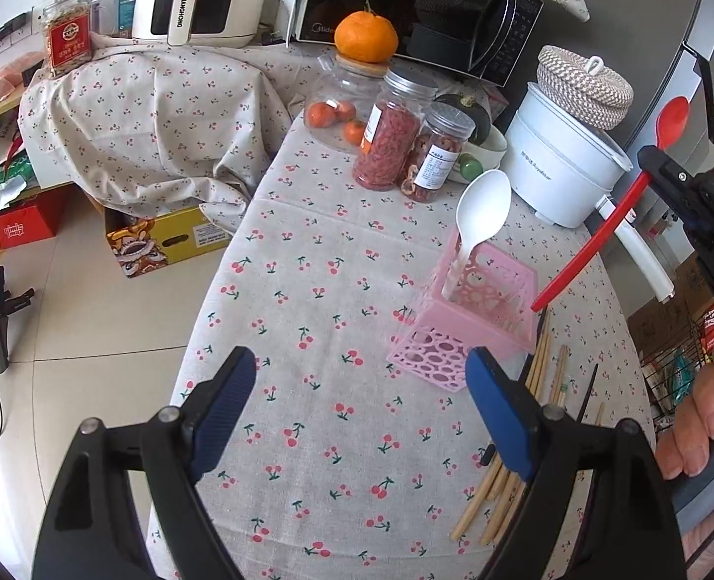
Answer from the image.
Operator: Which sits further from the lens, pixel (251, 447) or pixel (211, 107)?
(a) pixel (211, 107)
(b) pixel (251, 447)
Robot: (a) pixel (211, 107)
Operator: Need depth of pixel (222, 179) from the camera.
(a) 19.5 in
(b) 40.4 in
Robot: (a) 19.5 in
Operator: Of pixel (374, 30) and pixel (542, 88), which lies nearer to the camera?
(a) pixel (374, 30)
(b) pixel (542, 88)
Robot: (a) pixel (374, 30)
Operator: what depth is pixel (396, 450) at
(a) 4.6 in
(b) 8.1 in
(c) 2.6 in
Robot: (b) 8.1 in
